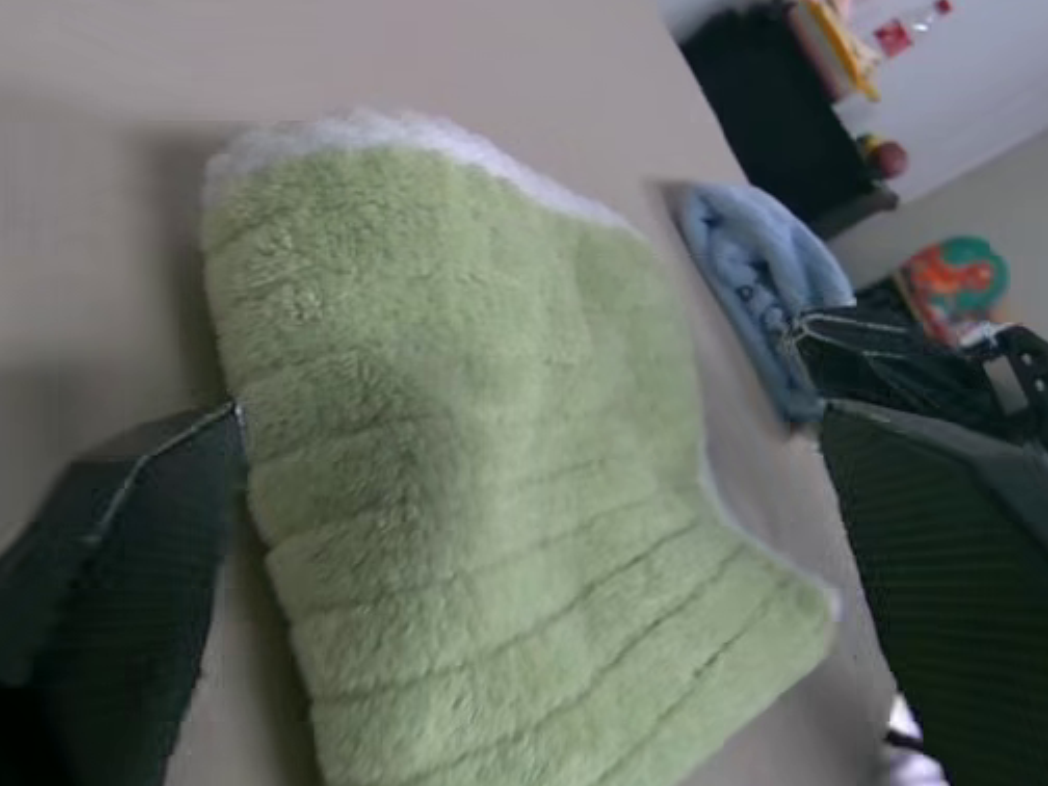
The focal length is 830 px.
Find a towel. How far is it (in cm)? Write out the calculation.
Position in the image: (770, 271)
Edge pixels: (728, 316), (833, 257)
Size in pixels = sqrt((833 - 728)**2 + (316 - 257)**2) = 120 px
Actual size ~ 6.5 cm
Distance = focal length * actual size / size in pixels = 830 * 6.5 / 120 = 45.0 cm
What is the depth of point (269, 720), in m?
0.114
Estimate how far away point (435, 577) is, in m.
0.121
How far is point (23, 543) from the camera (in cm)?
6.5
